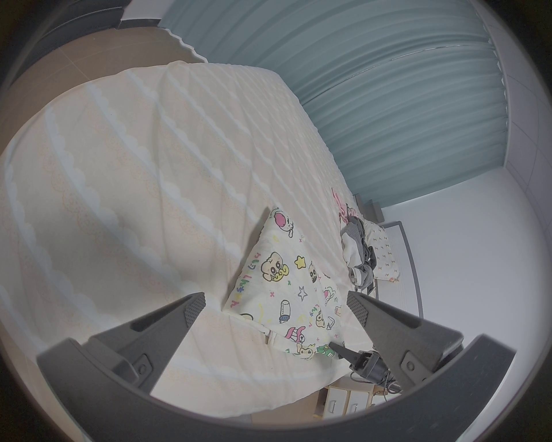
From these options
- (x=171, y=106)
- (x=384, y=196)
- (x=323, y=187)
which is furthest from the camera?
(x=384, y=196)

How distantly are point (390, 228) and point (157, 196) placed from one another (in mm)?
2151

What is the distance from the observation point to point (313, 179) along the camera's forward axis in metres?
0.570

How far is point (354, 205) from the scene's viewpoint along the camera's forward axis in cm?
133.3

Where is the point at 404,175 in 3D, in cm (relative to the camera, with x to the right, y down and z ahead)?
(155.0, -54.3, 139.4)

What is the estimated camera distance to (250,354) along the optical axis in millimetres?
162

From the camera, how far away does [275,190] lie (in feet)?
1.099

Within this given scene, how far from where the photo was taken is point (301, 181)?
1.536ft

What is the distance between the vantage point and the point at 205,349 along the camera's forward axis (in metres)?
0.125

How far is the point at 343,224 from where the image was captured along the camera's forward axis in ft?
2.336

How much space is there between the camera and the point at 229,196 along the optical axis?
22.8 cm

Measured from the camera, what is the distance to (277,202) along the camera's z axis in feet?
1.074

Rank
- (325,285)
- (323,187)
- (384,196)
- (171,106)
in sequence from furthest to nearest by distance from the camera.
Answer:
(384,196) → (323,187) → (325,285) → (171,106)

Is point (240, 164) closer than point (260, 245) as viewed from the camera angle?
No

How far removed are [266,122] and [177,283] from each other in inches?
18.31

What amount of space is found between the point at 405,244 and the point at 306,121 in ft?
5.439

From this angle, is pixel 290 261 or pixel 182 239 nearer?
pixel 182 239

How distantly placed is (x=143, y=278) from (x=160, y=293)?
0.022 m

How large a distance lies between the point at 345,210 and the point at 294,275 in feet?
2.396

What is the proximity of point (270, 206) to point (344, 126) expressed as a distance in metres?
1.399

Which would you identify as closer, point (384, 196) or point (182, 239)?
point (182, 239)

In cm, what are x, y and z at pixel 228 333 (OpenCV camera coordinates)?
(-5.9, 14.0, 15.4)

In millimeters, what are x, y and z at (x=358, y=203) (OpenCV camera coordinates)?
(1112, -239, 1823)
